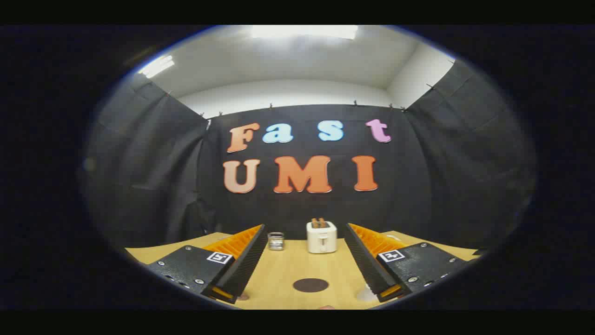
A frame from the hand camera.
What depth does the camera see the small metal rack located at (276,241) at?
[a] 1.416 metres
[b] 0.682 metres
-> [b]
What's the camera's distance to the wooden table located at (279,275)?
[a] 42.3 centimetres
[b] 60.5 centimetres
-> [a]
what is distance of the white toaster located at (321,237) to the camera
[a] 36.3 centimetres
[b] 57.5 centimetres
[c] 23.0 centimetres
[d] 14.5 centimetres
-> [b]
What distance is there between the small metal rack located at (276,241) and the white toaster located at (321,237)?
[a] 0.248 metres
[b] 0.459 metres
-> [a]
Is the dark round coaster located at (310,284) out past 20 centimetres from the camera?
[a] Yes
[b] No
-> [a]
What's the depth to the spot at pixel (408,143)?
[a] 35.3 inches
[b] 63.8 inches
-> [a]
